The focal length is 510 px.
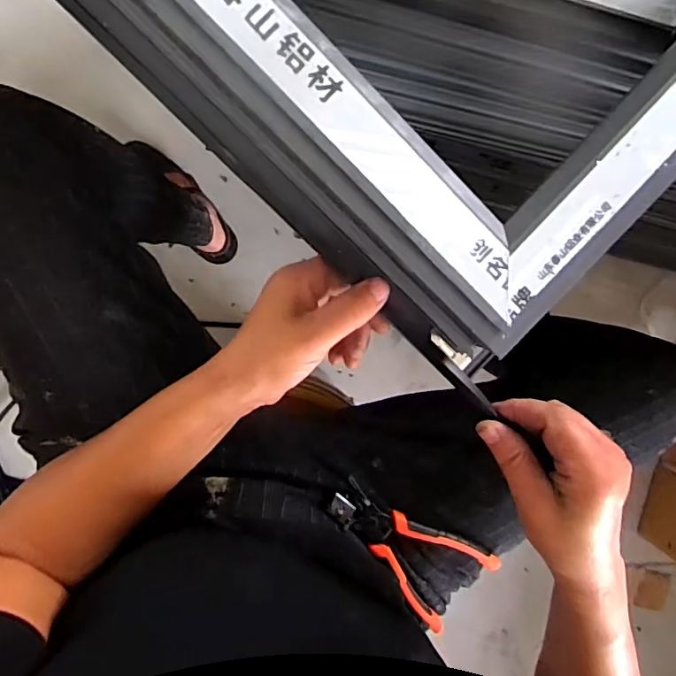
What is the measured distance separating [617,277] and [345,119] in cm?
91.9

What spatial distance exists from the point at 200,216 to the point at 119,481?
53.2 centimetres

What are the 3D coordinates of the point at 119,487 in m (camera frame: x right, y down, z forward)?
(-0.143, 0.098, 0.336)

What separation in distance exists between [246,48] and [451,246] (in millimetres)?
132

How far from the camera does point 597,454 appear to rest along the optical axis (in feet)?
0.982

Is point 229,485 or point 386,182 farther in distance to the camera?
point 229,485

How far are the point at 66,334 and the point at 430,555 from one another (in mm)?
386

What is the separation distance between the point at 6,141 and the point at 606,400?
1.929ft

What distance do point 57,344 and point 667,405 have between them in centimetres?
54.7

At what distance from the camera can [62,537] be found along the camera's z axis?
33.5 cm

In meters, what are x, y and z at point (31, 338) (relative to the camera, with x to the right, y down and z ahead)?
(-0.263, 0.000, 0.441)

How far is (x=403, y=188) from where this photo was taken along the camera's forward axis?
24.9 cm

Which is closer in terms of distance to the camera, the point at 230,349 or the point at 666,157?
the point at 666,157

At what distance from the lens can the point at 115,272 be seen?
0.465 m

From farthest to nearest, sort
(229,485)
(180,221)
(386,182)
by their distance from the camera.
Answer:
(180,221) → (229,485) → (386,182)

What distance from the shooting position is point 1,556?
32.7 cm

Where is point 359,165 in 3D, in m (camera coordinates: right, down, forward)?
(0.010, -0.082, 0.244)

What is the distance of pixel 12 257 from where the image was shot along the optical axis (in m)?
0.428

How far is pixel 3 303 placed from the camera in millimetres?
435

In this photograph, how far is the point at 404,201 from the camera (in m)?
0.250

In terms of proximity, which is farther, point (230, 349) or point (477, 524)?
point (477, 524)

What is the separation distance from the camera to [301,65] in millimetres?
236

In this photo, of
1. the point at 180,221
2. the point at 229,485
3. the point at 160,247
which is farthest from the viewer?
the point at 160,247
